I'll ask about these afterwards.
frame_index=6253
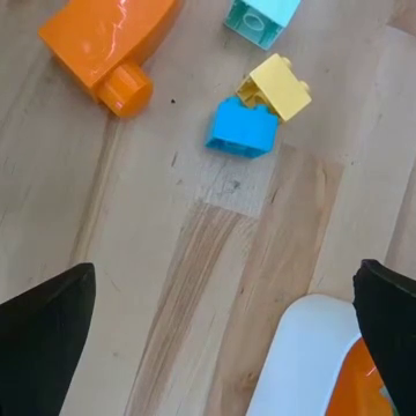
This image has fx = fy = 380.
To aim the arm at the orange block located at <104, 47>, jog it 5.2 centimeters to the left and 6.9 centimeters up.
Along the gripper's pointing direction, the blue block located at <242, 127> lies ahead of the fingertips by 9.9 centimeters.
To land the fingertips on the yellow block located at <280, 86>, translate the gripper 3.7 centimeters to the right, 5.0 centimeters up and 10.8 centimeters forward.
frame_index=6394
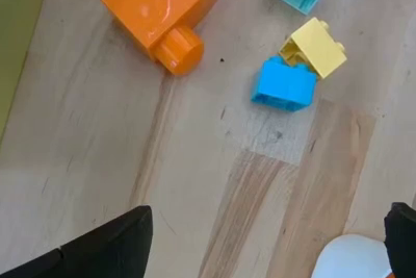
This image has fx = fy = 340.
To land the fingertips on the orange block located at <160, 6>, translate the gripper 5.2 centimeters to the left, 7.1 centimeters up and 10.4 centimeters forward.
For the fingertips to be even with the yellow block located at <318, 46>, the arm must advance 10.8 centimeters.
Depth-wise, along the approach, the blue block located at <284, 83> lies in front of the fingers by 9.9 centimeters.
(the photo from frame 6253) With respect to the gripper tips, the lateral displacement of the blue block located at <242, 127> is 1.7 centimeters to the right.
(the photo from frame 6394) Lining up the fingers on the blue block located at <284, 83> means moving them 1.7 centimeters to the right and 3.0 centimeters up.
